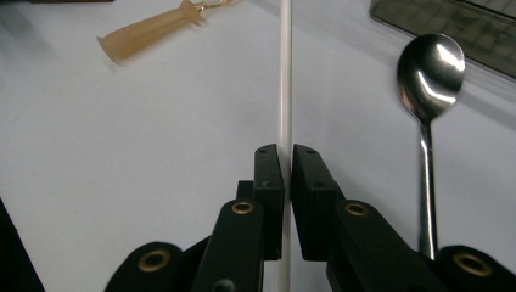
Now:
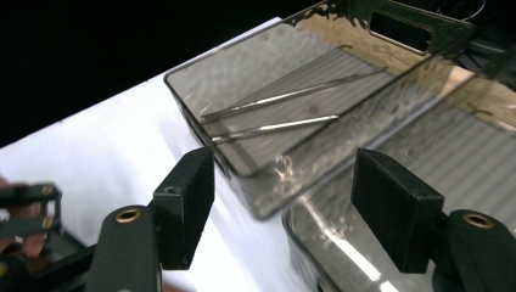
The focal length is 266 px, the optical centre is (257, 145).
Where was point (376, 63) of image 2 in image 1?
out of view
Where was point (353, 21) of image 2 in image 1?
out of view
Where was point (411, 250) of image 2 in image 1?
on the gripper
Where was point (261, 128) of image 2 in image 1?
out of view
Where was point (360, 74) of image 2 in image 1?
out of view
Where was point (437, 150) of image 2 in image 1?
out of view
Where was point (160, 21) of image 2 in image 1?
out of view
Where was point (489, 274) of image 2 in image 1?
on the gripper
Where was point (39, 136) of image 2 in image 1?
out of view
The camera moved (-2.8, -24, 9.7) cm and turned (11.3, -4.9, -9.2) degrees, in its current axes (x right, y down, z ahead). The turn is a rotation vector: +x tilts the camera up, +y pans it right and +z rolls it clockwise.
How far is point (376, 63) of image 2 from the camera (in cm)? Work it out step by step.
Same point in image 1: out of view, so can't triangulate
Depth ≈ 34.1 cm
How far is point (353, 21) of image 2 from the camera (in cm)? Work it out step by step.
Same point in image 1: out of view, so can't triangulate
Depth ≈ 35.1 cm
